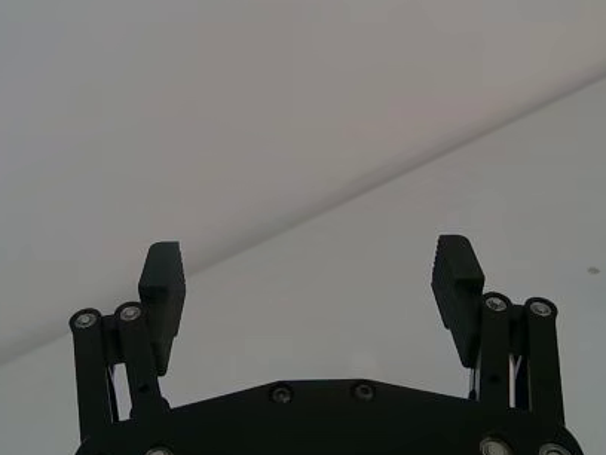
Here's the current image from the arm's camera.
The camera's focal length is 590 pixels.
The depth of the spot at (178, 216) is forty-seven centimetres.
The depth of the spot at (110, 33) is thirty-eight centimetres.
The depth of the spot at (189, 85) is forty-three centimetres.
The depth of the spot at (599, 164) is forty-six centimetres.
